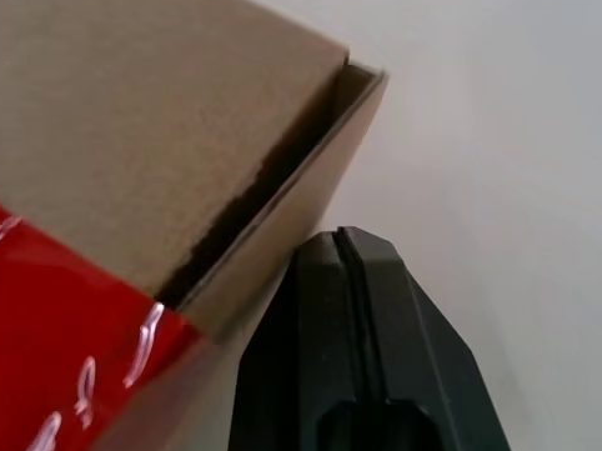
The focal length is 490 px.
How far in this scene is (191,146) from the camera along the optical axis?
0.215 feet

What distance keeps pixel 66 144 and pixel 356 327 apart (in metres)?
0.04

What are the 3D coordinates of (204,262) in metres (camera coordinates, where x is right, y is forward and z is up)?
(-0.012, 0.063, -0.005)

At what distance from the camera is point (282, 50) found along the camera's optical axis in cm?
7.4

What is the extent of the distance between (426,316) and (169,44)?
0.176 ft

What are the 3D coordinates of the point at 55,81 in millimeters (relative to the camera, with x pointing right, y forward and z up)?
(-34, 67, 20)

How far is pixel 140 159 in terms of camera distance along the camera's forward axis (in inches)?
2.51

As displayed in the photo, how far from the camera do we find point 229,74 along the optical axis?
0.07 m

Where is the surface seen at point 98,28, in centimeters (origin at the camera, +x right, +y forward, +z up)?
(-3.0, 7.2, 2.9)

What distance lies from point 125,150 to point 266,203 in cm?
2.0

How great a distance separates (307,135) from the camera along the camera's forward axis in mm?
75

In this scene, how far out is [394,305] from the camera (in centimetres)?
6.4

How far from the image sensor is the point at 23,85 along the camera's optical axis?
0.217 ft

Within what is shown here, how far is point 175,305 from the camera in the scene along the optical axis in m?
0.06

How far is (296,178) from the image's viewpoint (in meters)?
0.07
